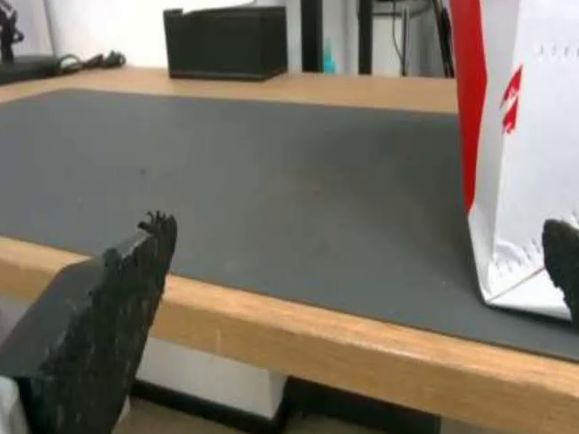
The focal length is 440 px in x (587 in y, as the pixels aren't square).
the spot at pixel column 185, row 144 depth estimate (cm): 51.3
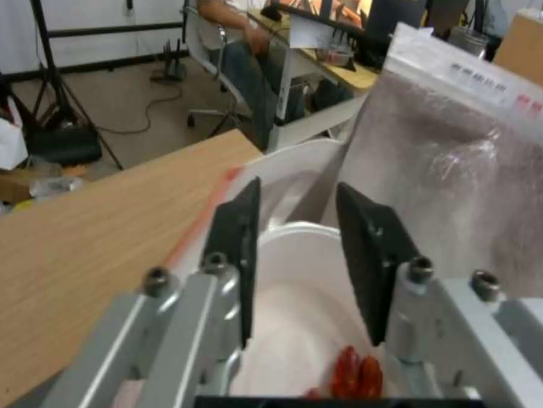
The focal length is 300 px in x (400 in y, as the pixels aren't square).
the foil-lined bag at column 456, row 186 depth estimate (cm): 27.8
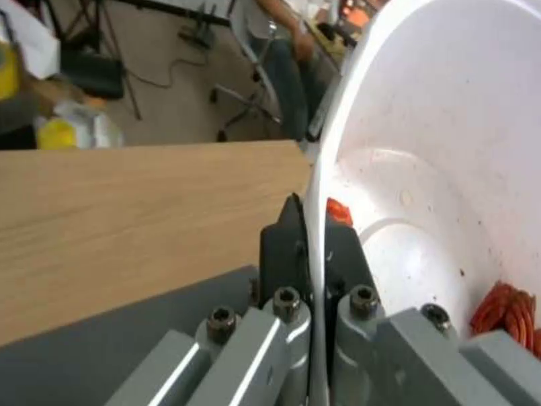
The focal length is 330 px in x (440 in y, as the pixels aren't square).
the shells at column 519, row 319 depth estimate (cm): 20.0
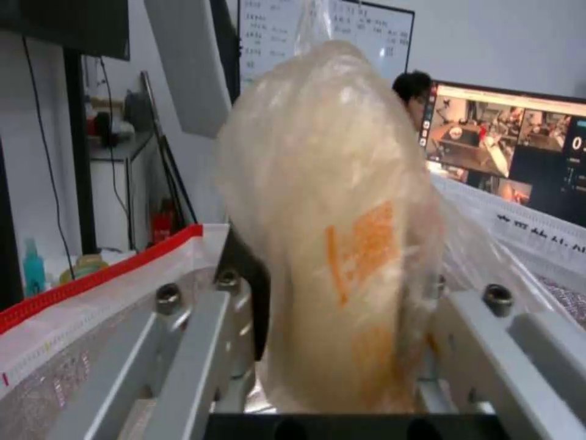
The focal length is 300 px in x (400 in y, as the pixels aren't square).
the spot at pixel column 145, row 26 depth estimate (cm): 240.9
